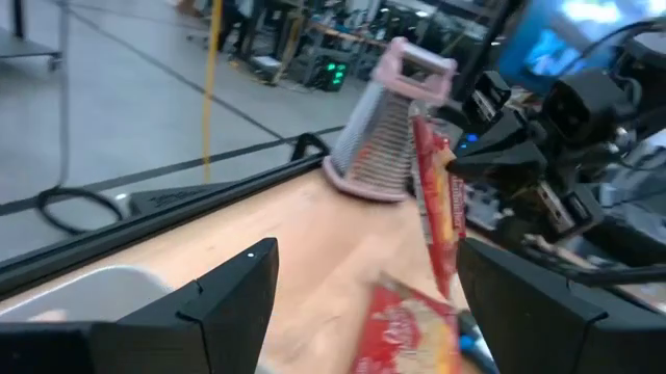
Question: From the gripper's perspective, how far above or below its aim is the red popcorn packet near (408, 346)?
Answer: Down 7.7 inches.

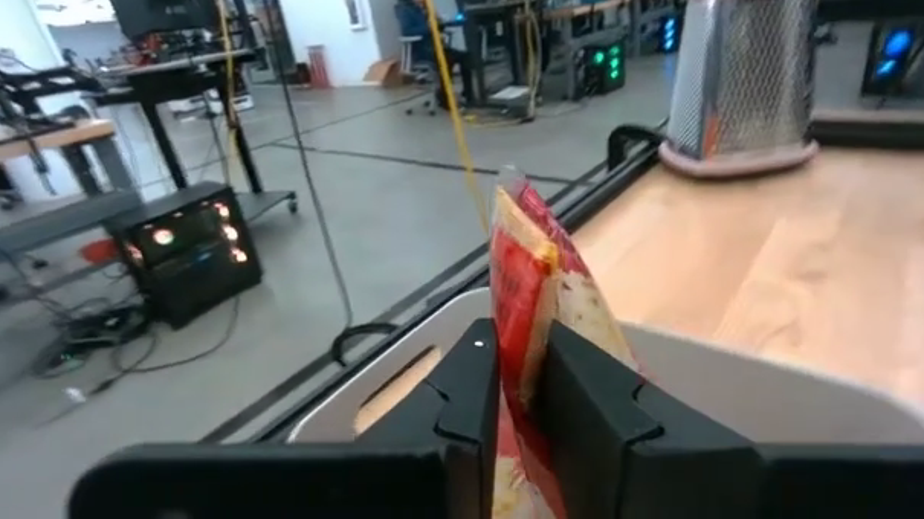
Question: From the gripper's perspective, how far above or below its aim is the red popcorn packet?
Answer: Up 0.5 inches.

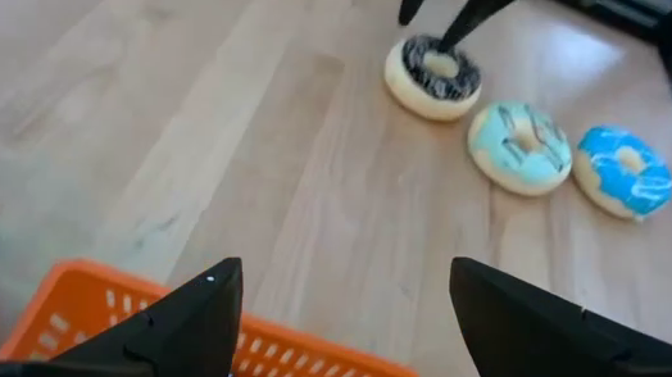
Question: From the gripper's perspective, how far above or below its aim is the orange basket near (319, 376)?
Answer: Down 3.3 inches.

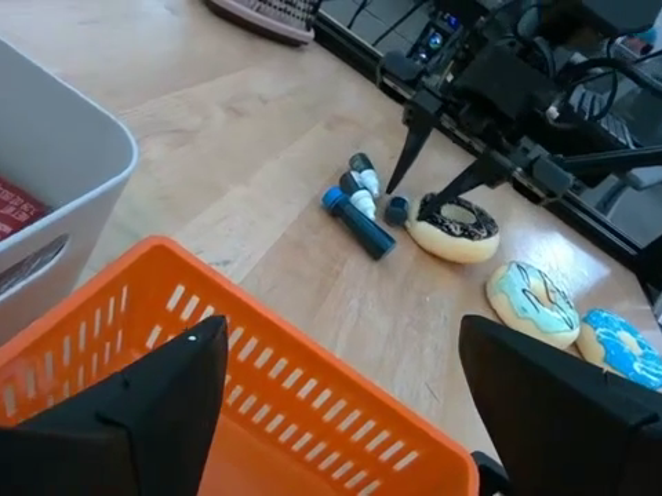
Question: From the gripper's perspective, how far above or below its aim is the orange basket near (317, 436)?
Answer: Down 3.2 inches.

